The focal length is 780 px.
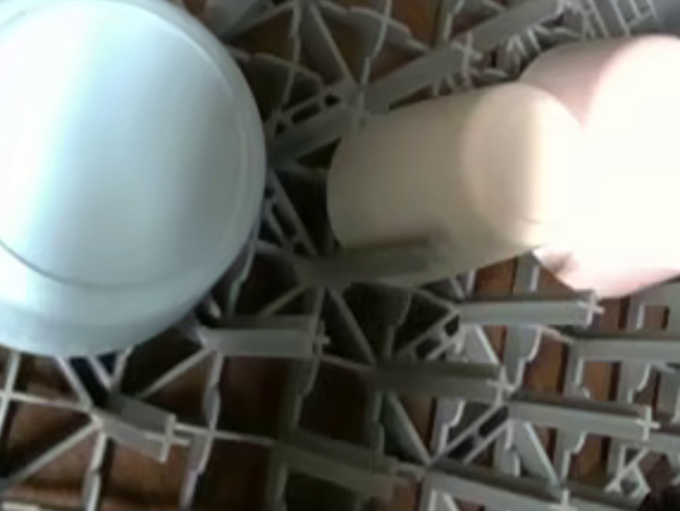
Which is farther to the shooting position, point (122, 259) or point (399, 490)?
point (399, 490)

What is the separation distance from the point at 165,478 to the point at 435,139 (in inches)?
6.53

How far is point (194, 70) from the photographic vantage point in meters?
0.22

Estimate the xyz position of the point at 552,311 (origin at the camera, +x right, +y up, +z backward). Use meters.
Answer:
(0.085, -0.023, -0.318)

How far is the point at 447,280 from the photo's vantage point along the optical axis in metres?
0.35

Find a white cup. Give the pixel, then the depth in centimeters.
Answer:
(449, 187), 26.9 centimeters

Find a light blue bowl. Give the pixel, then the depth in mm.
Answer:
(68, 163), 202 mm

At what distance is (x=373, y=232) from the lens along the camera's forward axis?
305mm

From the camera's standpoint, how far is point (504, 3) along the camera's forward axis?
1.297 feet

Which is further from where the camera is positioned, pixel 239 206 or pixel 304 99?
pixel 304 99

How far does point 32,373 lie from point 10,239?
0.324ft

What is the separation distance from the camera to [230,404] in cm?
31.4

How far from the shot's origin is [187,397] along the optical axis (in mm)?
304

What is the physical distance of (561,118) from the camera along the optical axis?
0.27 m

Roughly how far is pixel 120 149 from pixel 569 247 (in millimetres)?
189

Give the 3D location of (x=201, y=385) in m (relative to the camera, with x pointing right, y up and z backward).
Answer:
(-0.056, -0.052, -0.307)

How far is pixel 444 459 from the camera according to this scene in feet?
1.14

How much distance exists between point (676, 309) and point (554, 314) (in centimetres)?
13.6

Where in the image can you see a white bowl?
(652, 151)

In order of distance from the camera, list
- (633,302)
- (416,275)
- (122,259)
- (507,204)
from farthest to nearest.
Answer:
(633,302) > (416,275) > (507,204) > (122,259)
